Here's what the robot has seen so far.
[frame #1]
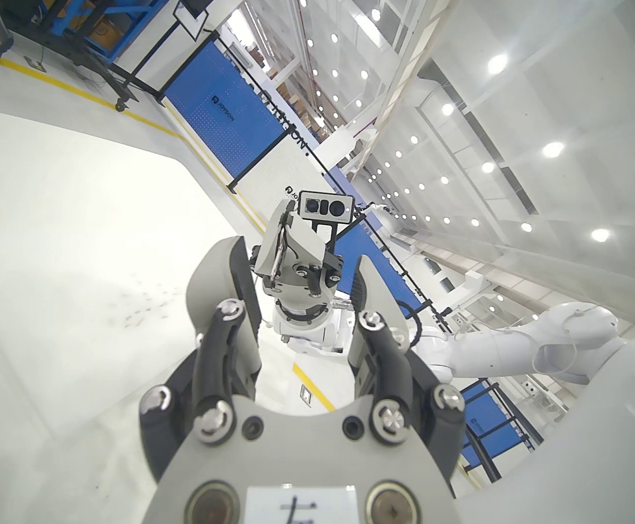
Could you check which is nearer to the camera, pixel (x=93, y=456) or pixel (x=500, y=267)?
pixel (x=93, y=456)

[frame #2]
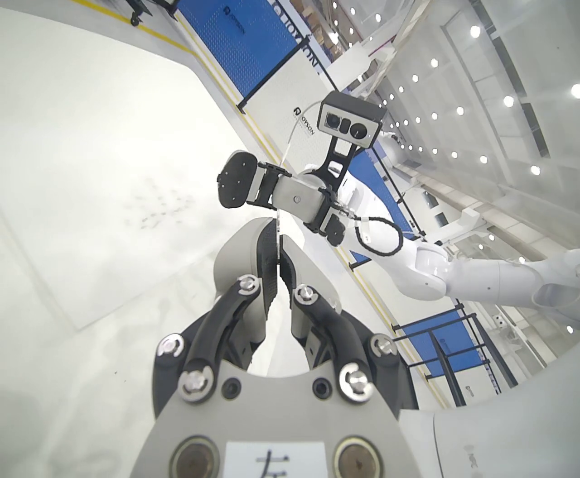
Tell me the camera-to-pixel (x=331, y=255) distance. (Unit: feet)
about 11.0ft

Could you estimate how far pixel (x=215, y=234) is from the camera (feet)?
about 1.2ft

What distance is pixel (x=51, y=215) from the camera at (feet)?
about 0.6ft

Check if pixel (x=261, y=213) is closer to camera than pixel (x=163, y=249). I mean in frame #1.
no

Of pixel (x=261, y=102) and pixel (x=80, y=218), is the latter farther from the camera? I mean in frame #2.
no

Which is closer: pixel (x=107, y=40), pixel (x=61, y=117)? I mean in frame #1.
pixel (x=61, y=117)

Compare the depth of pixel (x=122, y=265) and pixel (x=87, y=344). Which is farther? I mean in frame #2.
pixel (x=122, y=265)

